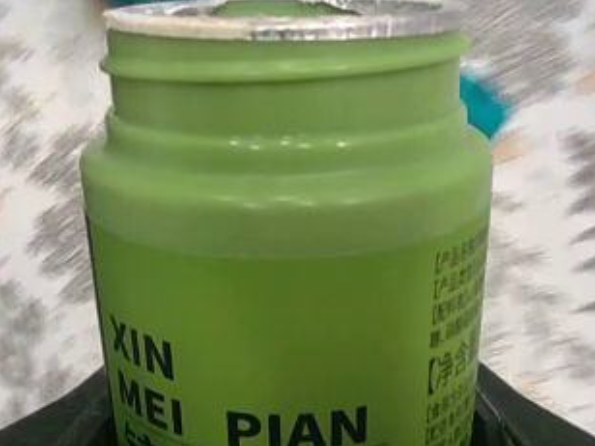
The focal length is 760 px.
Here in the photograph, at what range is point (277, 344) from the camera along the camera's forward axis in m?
0.08

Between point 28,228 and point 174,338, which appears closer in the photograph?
point 174,338

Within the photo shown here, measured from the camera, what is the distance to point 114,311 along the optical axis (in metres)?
0.08

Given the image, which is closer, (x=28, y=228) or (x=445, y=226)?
(x=445, y=226)

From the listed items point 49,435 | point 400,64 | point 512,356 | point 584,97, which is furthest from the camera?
point 584,97

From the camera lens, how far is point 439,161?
0.08 m

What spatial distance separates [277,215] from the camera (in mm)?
71

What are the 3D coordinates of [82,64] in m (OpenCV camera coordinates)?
(-0.100, -0.073, 0.355)

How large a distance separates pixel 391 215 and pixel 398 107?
10 mm

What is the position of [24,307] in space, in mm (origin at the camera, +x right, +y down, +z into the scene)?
(-116, 36, 322)

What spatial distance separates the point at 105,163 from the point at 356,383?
0.04 metres

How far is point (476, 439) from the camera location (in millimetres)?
103

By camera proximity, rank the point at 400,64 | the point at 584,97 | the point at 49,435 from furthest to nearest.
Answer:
the point at 584,97 → the point at 49,435 → the point at 400,64

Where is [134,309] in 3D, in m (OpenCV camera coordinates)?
(-0.017, 0.009, 0.081)

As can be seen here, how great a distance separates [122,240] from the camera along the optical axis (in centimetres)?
7.8

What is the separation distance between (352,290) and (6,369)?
0.28m

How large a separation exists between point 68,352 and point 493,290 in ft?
0.60

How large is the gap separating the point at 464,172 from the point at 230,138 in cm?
2.5

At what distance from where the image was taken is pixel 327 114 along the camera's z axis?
70 mm

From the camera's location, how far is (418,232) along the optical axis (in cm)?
7.6

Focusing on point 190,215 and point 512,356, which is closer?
point 190,215

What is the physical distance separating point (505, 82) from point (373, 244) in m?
0.30

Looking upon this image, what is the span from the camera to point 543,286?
32.4 centimetres
